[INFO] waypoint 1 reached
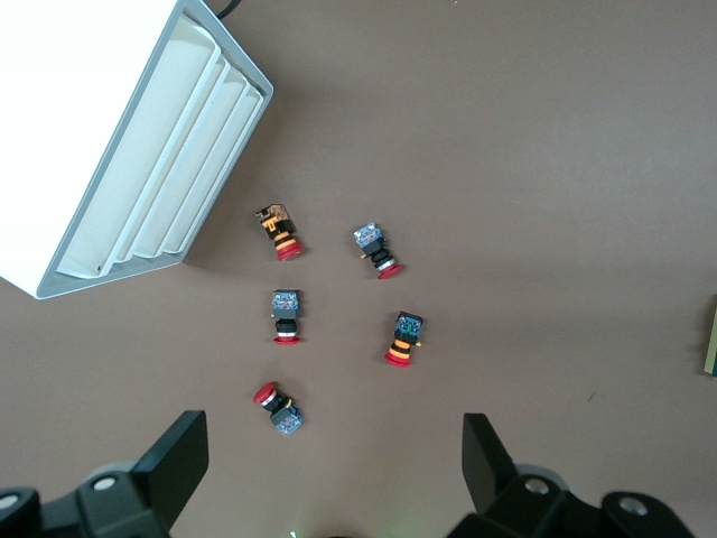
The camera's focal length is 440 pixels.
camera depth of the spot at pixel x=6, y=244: 35.7 centimeters
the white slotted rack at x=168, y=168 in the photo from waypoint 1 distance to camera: 46.2 centimeters
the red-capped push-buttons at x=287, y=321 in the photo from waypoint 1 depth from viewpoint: 62.8 centimeters
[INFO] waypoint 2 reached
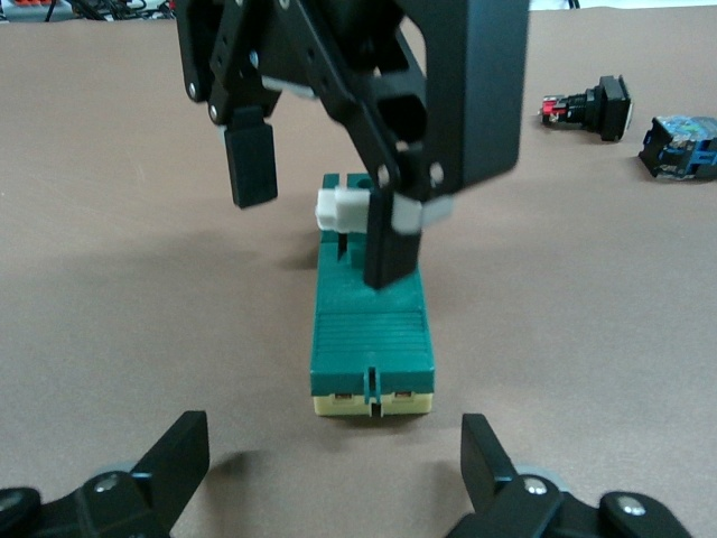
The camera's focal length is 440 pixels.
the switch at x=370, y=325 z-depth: 15.8 centimeters
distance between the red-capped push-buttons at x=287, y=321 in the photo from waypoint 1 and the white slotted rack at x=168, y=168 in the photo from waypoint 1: 26.5 centimeters
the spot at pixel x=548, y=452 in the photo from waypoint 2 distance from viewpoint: 15.3 centimeters
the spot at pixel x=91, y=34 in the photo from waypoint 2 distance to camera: 56.2 centimeters
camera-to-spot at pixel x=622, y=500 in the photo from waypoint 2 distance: 9.8 centimeters
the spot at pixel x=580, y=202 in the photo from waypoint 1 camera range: 61.5 centimeters
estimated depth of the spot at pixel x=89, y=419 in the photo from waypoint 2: 16.3 centimeters
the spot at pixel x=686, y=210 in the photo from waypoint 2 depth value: 26.3 centimeters
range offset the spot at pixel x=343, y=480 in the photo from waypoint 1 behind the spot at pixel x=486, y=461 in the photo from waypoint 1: 57.0 centimeters
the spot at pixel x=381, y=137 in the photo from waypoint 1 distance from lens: 61.1 centimeters
